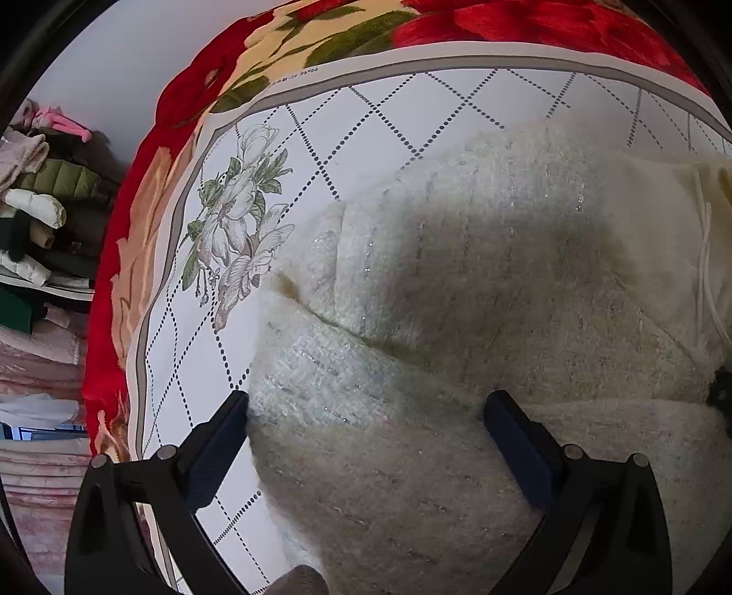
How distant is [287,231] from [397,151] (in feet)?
0.259

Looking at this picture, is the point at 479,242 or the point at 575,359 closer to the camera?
the point at 575,359

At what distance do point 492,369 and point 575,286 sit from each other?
0.167 ft

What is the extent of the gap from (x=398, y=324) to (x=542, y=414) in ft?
0.236

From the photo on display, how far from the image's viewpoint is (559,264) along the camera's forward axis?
0.321 ft

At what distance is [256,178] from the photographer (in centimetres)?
18.1

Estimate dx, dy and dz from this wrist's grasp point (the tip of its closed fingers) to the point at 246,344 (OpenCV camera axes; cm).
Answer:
(-6.9, -1.5, 1.9)

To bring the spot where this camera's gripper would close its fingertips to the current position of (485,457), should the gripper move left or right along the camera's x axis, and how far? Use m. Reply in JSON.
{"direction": "right", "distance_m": 0.048}

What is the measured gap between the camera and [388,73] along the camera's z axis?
0.161 meters

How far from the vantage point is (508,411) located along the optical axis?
0.085 meters

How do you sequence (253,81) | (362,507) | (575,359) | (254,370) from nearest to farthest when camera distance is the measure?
(575,359) < (362,507) < (254,370) < (253,81)

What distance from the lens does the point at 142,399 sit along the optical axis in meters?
0.187

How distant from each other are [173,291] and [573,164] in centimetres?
28.5

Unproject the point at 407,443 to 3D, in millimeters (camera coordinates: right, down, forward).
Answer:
(17, 58, 112)

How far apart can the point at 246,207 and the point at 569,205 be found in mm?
197

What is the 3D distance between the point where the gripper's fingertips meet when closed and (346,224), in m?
0.080

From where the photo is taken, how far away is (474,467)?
0.322ft

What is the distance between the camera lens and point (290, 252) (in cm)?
15.1

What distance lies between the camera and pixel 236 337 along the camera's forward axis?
6.06 inches

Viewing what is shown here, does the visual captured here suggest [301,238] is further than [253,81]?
No

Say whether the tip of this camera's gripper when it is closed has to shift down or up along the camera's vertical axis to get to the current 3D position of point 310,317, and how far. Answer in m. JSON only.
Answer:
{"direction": "up", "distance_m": 0.031}

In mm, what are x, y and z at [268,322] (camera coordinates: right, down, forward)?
(-53, 7, 144)

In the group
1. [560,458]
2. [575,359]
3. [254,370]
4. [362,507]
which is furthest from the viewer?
[254,370]

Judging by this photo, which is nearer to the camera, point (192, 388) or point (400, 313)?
point (400, 313)

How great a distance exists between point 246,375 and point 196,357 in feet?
0.170

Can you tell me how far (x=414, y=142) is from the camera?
137 mm

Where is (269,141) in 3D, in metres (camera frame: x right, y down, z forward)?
(-0.080, -0.137, 0.188)
